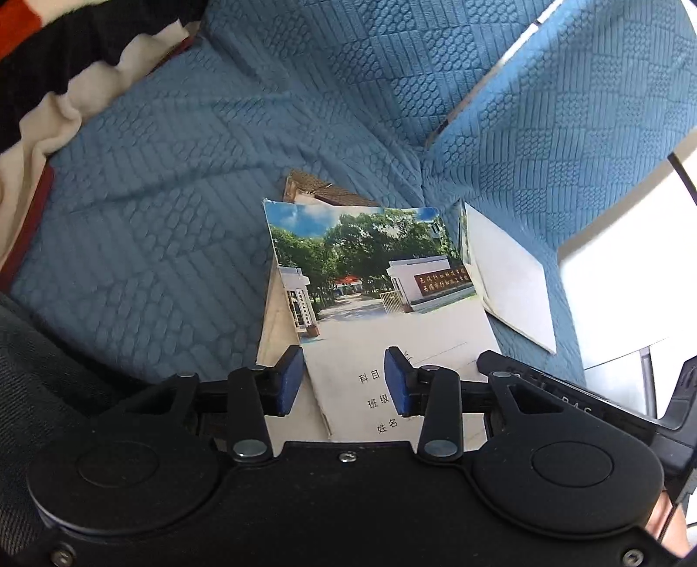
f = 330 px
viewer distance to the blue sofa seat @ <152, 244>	20.0 cm
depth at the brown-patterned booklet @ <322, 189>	29.5 cm
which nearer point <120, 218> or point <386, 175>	point <120, 218>
